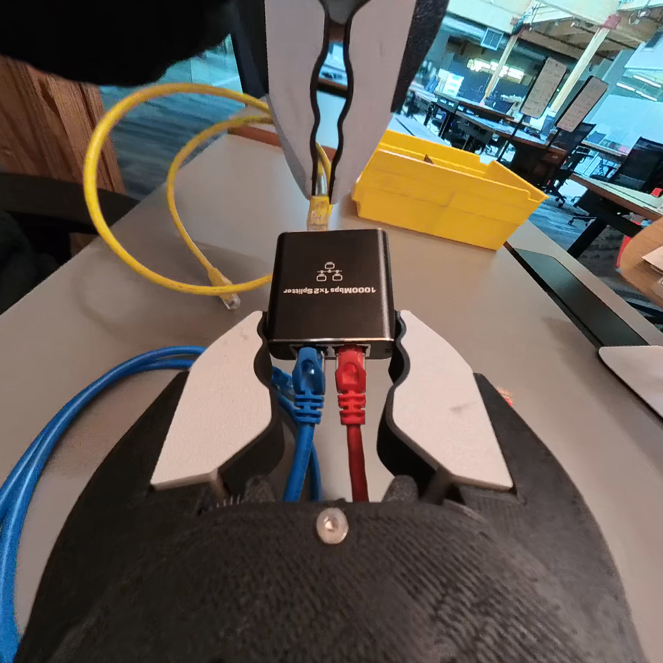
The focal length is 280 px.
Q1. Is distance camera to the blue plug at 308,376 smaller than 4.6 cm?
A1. no

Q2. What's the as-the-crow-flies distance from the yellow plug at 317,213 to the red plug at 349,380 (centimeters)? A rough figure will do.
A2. ~10 cm

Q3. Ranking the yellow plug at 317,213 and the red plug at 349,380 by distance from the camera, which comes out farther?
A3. Probably the yellow plug.

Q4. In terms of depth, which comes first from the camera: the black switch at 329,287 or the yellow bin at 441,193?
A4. The black switch, by the look of it.

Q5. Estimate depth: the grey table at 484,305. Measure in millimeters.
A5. 361 mm.

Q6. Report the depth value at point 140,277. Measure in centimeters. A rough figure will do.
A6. I'd say 25 cm.

